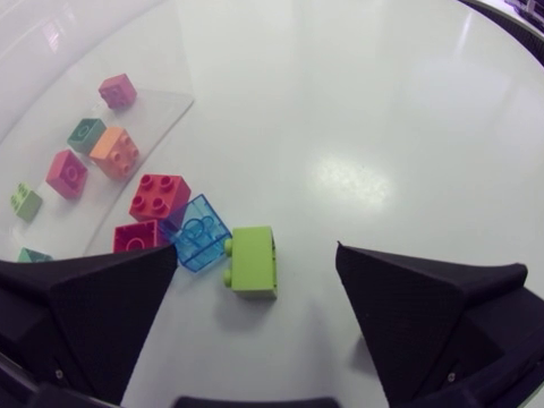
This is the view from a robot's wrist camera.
The lime duplo brick at <252, 266> is how far from the camera in millimeters? Use a full sentence. The camera depth at the lime duplo brick at <252, 266> is 116 mm.
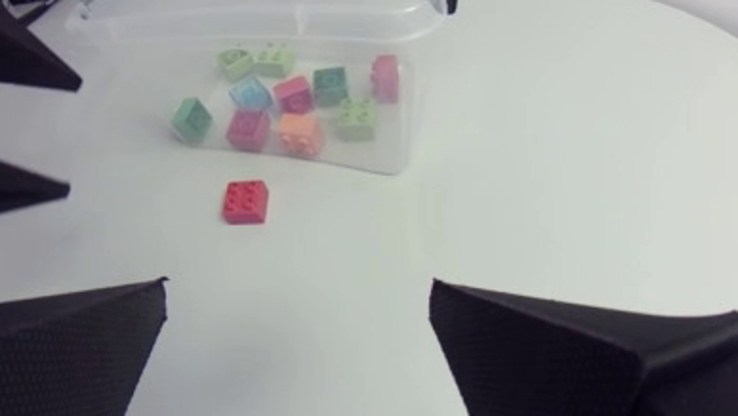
The duplo bricks at <292, 96> are how far from the camera in millimeters? Use a full sentence. The camera depth at the duplo bricks at <292, 96> is 283 mm.
